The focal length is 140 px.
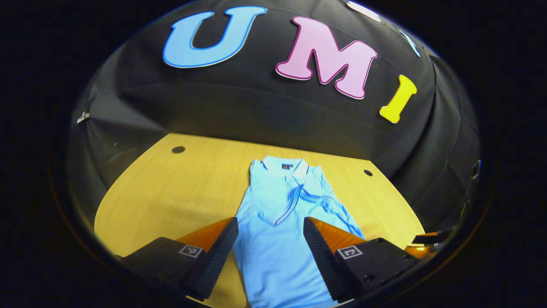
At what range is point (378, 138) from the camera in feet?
1.75

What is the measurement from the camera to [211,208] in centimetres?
26.3

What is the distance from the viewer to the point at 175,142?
45.4 centimetres

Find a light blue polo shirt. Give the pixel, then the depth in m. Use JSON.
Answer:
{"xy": [277, 223], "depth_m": 0.260}

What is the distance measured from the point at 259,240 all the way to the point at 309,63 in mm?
533

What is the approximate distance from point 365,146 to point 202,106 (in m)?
0.72

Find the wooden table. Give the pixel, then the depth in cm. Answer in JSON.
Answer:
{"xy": [169, 193], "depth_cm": 26.0}

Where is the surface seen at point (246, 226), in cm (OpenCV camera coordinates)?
(-5.4, 16.3, 24.1)

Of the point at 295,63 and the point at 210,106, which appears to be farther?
the point at 210,106

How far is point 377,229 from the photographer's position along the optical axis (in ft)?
0.83

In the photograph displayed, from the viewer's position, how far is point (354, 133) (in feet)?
1.69

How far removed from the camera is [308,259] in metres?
0.19

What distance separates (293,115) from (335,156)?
0.986 ft

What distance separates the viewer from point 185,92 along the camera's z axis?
0.36 m

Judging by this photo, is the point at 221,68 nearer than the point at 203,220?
No

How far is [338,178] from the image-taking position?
1.487 ft

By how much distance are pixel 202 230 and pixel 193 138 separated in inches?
19.85

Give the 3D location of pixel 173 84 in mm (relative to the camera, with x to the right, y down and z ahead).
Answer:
(-341, -274, 323)

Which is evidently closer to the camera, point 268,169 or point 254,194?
point 254,194
